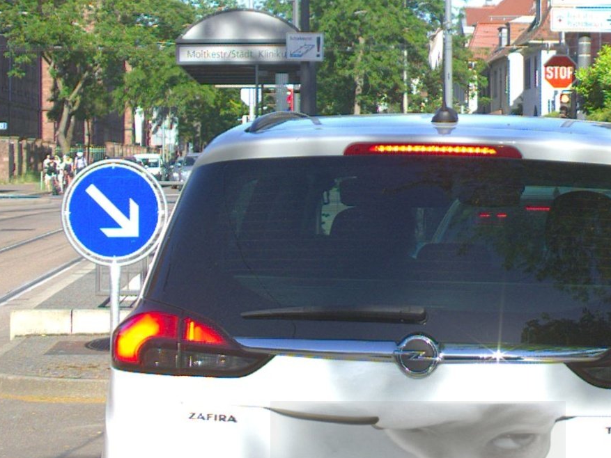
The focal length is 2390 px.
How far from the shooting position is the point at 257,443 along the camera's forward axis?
591 centimetres

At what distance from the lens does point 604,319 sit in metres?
5.82

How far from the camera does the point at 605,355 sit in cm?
582

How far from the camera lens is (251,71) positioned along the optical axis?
1402 inches

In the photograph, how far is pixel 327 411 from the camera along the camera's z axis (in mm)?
5811

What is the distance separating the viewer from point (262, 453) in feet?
19.4

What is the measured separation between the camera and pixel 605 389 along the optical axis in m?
5.82
